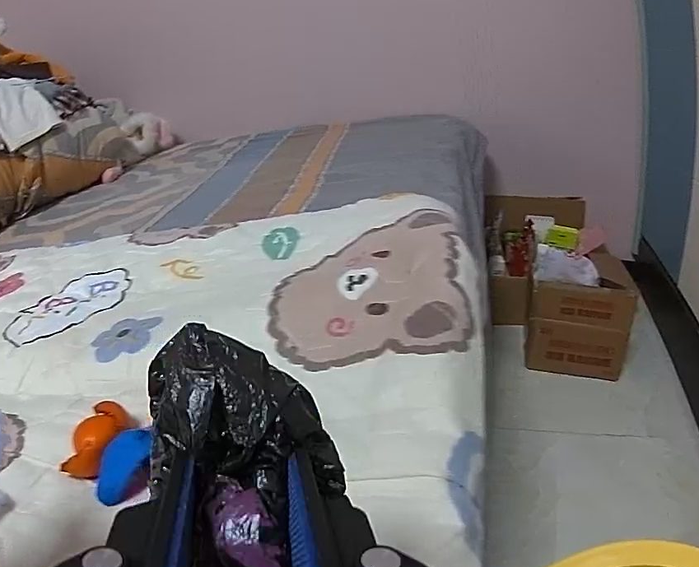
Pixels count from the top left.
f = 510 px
The straight-line distance between the orange scrap at (x=95, y=432) and the crumpled black plastic bag at (x=239, y=411) is 1 foot.
The point at (x=288, y=58) lies at a distance from the point at (x=209, y=332) of about 5 feet.
In camera coordinates, the orange scrap at (x=95, y=432) has a depth of 1 foot.
The point at (x=95, y=47) lies at roughly 5 feet from the camera.
The straight-line distance between the point at (x=262, y=137) and the point at (x=45, y=28) is 4 feet.
Between the point at (x=209, y=332) and the point at (x=257, y=174), the more distant from the lens is the point at (x=257, y=174).
